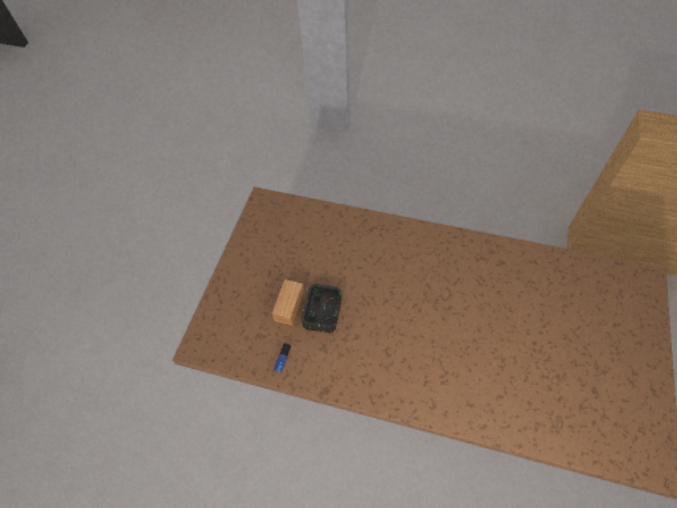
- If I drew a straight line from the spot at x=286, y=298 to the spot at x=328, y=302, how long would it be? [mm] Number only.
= 102
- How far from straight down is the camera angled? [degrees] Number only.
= 33
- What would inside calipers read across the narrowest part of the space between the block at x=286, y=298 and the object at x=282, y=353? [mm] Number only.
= 50
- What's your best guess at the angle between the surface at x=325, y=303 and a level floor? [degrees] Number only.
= 0
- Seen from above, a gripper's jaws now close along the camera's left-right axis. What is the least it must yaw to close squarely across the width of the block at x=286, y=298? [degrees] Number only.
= 19
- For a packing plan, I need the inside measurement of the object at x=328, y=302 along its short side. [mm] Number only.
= 65
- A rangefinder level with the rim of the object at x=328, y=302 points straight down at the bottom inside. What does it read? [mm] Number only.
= 22
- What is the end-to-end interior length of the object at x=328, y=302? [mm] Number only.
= 92
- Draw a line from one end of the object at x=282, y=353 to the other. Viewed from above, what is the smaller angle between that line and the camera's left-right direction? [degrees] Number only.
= 73
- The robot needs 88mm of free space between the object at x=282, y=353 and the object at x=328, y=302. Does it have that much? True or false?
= False.
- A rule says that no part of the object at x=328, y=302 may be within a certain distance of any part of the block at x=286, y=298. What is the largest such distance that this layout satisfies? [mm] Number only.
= 14
